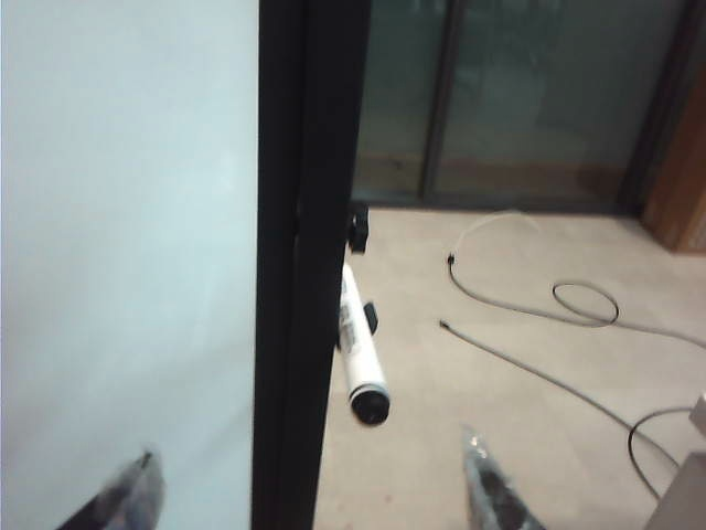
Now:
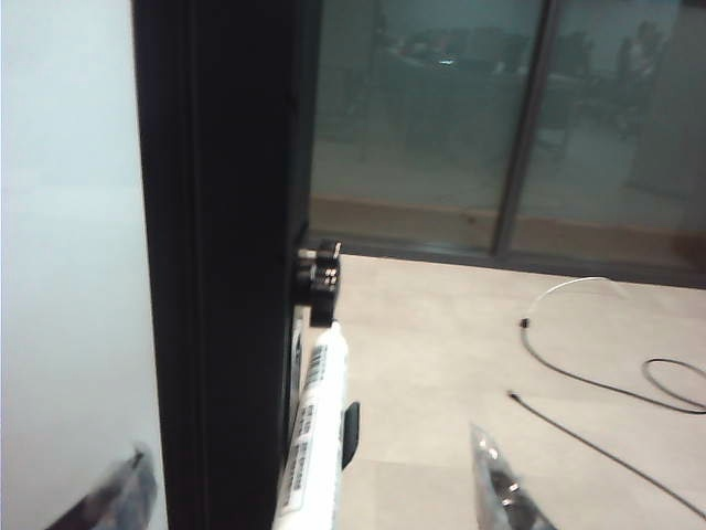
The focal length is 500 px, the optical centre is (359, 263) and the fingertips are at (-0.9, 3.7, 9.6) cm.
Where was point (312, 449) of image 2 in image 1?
[355, 325]
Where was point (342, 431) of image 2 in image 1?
[366, 318]
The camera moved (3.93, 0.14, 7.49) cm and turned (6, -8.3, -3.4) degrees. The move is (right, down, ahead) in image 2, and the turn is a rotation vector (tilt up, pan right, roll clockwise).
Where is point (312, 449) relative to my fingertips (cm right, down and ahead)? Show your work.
In image 1: (355, 325)
Lens distortion: small
Without the rotation = (355, 325) rotated by (-6, 8.3, 3.4) degrees = (423, 382)
Parallax in x = 423 - 312 = 111 px
Pixels from centre = 423 - 359 = 64 px
Depth = (focal length * move right - pixels from centre * move ahead) / parallax = (500 * 3.93 - 64 * 7.49) / 111 = (1965 - 479.36) / 111 = 1485.64 / 111 = 13.4 cm
Right of the camera = (x - centre x) * depth / focal length = (312 - 359) * 13.4 / 500 = -1.3 cm
Down from the camera = (y - centre y) * depth / focal length = (449 - 263) * 13.4 / 500 = 5.0 cm
Offset = (right, down, depth) - fingertips = (-1.3, 5.0, 13.4) - (-0.9, 3.7, 9.6) = (-0.4, 1.3, 3.8) cm
Between the fingers? no
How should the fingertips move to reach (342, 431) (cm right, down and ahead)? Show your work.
In image 1: (366, 318)
Lens distortion: small
Without the rotation = (366, 318) rotated by (-6, 8.3, 3.4) degrees = (435, 375)
Parallax in x = 435 - 342 = 93 px
Pixels from centre = 435 - 359 = 76 px
Depth = (focal length * move right - pixels from centre * move ahead) / parallax = (500 * 3.93 - 76 * 7.49) / 93 = (1965 - 569.24) / 93 = 1395.76 / 93 = 15.0 cm
Right of the camera = (x - centre x) * depth / focal length = (342 - 359) * 15.0 / 500 = -0.5 cm
Down from the camera = (y - centre y) * depth / focal length = (431 - 263) * 15.0 / 500 = 5.0 cm
Offset = (right, down, depth) - fingertips = (-0.5, 5.0, 15.0) - (-0.9, 3.7, 9.6) = (0.4, 1.3, 5.4) cm
Between the fingers? no
